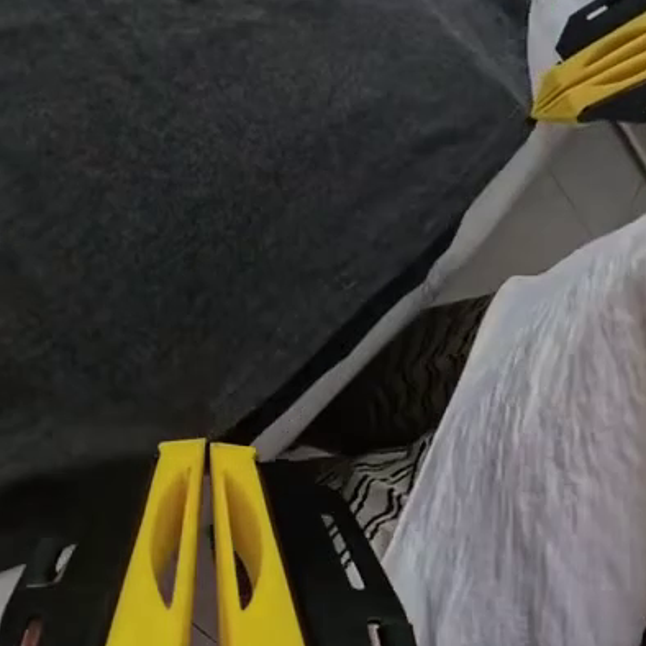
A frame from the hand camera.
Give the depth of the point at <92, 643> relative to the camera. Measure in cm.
Approx. 5.3 cm.
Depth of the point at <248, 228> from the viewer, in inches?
Approx. 8.8 in.
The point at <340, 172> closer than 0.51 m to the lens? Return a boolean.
True
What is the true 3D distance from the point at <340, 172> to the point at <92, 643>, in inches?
Approx. 9.5 in.
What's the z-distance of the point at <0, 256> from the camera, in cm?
Approx. 17.8 cm.
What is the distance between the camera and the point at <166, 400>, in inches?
Approx. 7.7 in.
